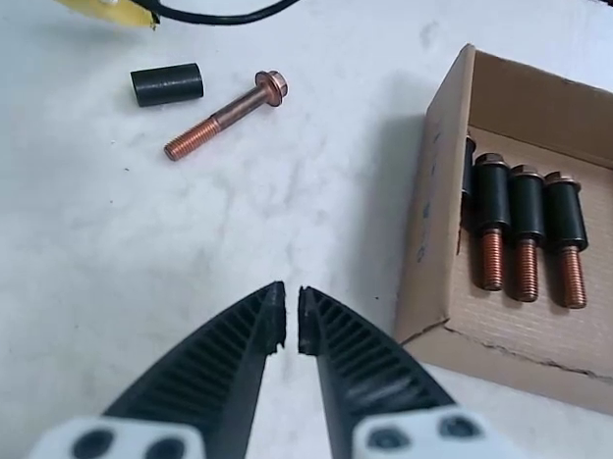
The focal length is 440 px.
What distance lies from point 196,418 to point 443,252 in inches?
4.96

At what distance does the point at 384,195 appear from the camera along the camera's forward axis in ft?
0.821

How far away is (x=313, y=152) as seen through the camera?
0.254 m

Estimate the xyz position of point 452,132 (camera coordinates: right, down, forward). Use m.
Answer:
(0.072, -0.048, 0.216)

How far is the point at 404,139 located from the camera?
0.271m

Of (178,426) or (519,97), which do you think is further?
(519,97)

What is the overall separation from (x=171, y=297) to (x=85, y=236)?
49 mm

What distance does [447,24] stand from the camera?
0.326 m

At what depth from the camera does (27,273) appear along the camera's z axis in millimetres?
198

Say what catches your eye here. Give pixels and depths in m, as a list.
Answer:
- sleeve [167, 84]: 0.247 m

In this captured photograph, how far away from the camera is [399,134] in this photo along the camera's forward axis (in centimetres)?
27.2

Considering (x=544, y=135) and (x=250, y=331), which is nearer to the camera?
(x=250, y=331)

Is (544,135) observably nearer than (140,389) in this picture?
No

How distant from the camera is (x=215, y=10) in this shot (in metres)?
0.301

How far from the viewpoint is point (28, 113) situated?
0.235m

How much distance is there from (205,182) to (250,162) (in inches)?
1.07

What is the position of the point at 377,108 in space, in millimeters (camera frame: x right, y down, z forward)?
(45, -76, 278)
